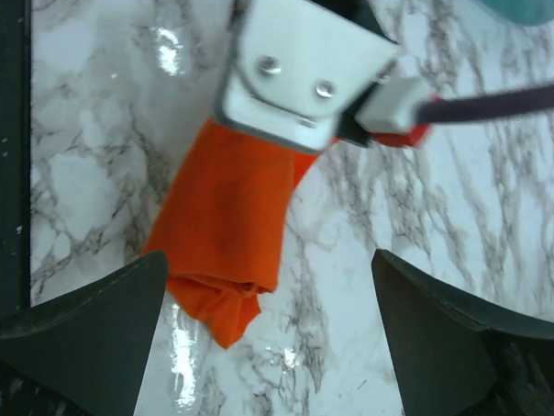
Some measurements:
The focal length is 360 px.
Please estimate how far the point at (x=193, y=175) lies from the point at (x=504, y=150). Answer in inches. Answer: ~16.5 inches
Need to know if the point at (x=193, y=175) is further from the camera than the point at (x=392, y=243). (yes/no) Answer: no
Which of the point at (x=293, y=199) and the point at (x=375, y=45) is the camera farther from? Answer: the point at (x=293, y=199)
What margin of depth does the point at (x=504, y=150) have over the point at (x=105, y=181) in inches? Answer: ~8.0 inches
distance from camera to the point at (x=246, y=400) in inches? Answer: ~11.1 inches
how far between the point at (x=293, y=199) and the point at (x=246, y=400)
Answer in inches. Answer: ~6.6 inches
